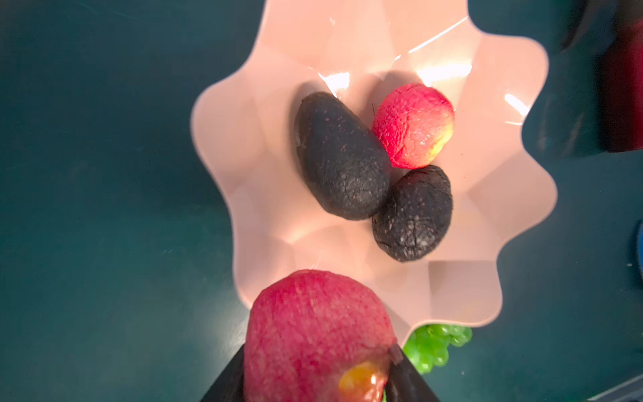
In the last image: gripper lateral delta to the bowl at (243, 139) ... Left: 5 centimeters
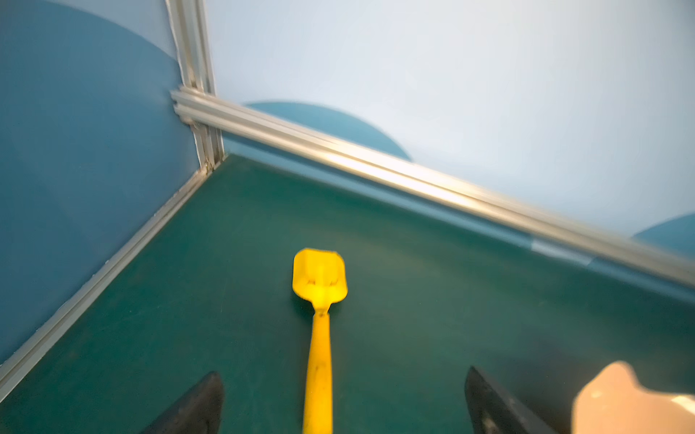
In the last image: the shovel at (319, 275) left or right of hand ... Left
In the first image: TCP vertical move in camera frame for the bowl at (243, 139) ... Up
